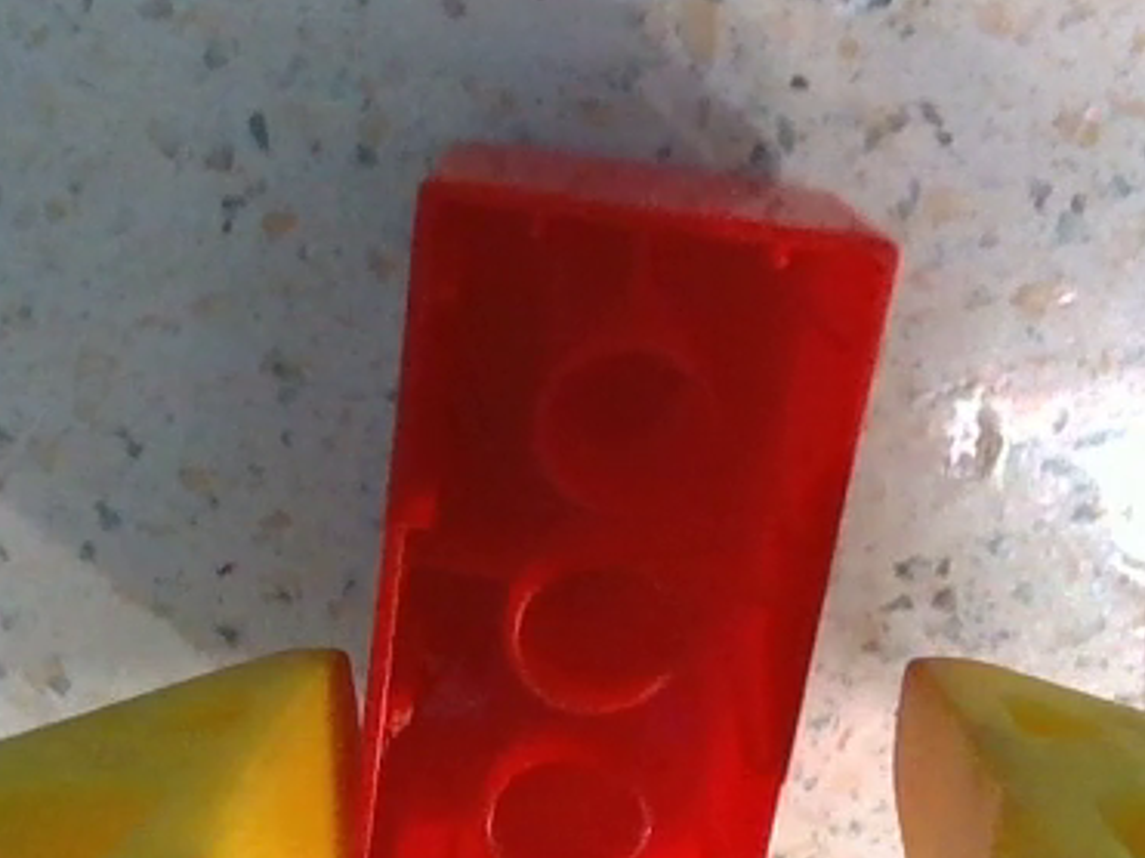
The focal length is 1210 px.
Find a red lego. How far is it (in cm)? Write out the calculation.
Location: (640, 344)
Edges: (383, 564), (818, 610)
Size in the image = √((818 − 383)² + (610 − 564)²) = 437 px
True size ≈ 3.1 cm
Distance from the camera = focal length × true size / size in the image = 1210 × 3.1 / 437 = 8.6 cm
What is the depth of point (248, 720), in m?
0.08
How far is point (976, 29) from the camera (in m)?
0.10
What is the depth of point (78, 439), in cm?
10.4
